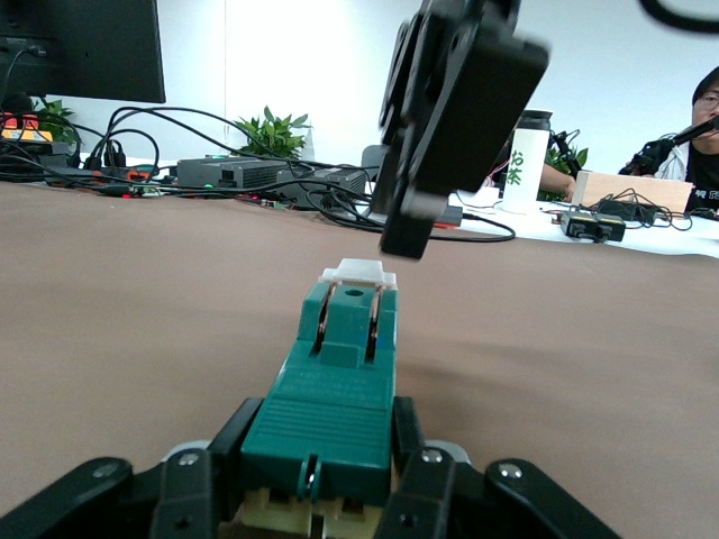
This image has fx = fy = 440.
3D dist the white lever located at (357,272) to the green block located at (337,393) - 8.6 centimetres
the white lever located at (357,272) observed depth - 22.3 centimetres
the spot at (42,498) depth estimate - 9.9 centimetres
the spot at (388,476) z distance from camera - 11.8 centimetres
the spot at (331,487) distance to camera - 11.9 centimetres
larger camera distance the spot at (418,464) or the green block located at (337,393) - the green block located at (337,393)
